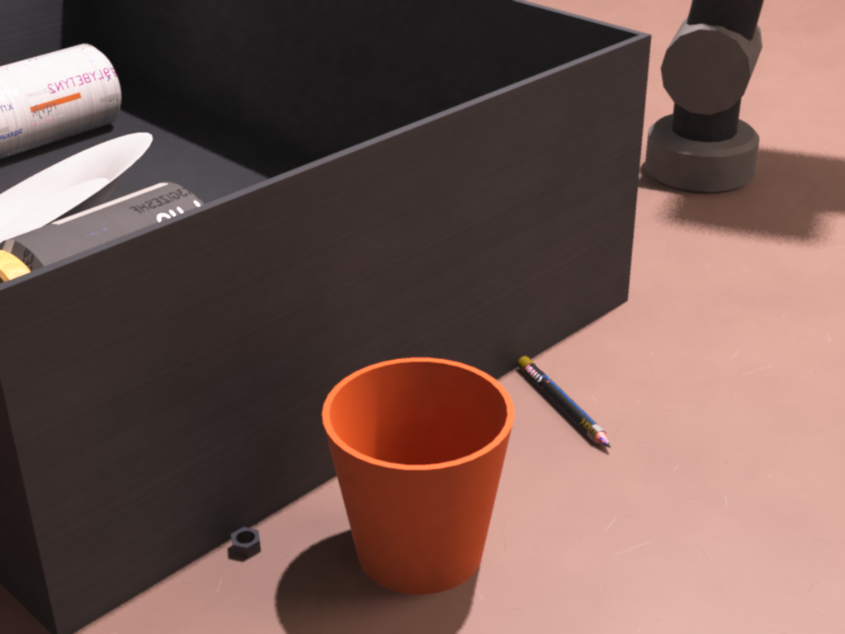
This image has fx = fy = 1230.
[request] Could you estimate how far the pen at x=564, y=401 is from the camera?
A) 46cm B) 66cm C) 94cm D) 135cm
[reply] B) 66cm
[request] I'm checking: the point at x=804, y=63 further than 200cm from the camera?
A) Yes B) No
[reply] B) No
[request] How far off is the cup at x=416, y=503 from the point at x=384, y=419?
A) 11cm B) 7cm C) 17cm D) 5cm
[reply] B) 7cm
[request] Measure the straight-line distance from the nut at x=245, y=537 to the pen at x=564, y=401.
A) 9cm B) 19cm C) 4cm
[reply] B) 19cm
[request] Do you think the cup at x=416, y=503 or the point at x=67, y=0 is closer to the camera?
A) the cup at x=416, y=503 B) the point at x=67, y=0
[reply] A) the cup at x=416, y=503
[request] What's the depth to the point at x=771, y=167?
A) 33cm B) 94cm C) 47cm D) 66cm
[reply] B) 94cm
